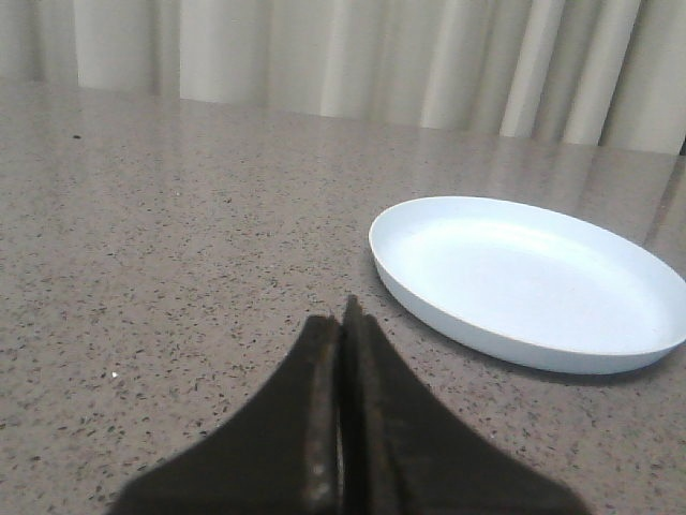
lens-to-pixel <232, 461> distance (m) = 0.064
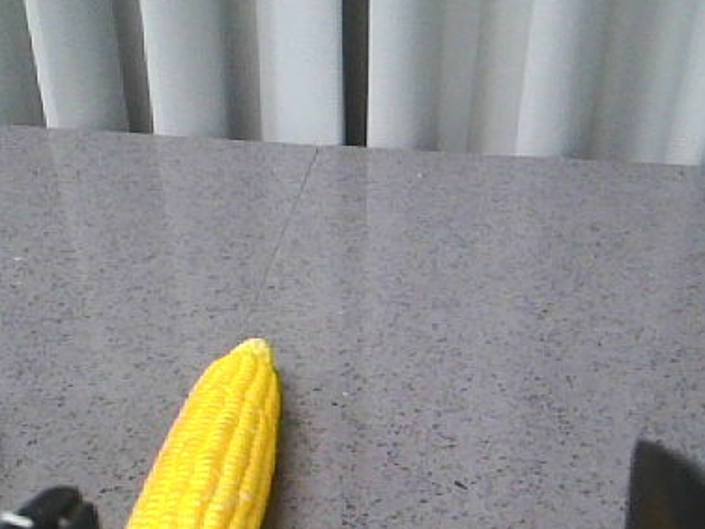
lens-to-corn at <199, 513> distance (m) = 0.322
